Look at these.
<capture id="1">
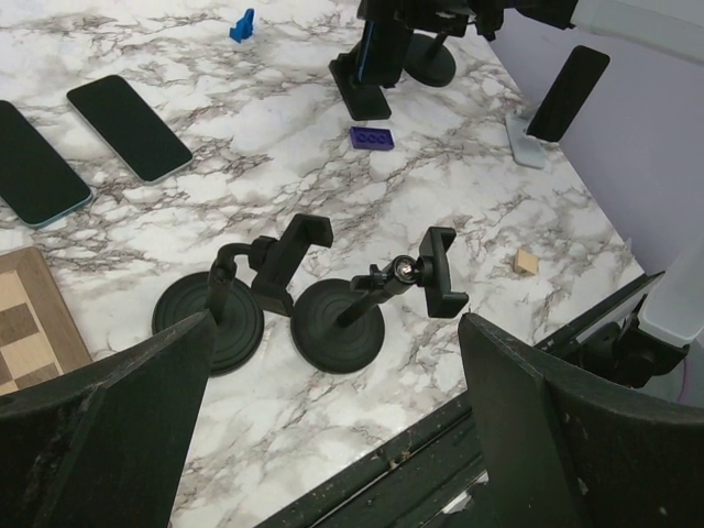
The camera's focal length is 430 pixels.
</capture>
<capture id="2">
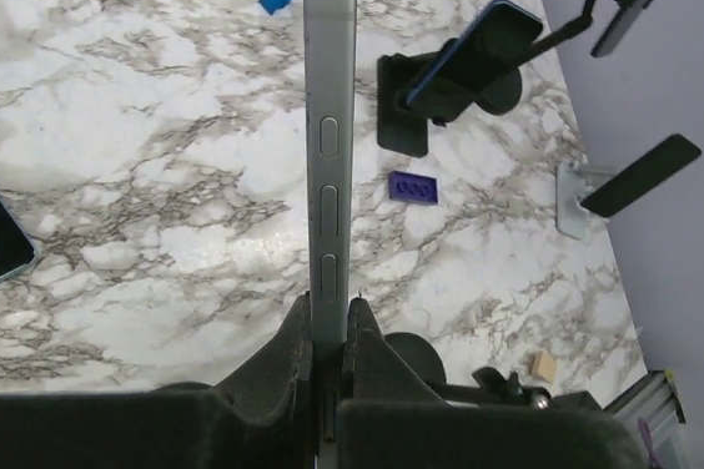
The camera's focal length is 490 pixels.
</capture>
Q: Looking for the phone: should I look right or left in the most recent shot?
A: right
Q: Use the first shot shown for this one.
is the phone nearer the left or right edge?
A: left
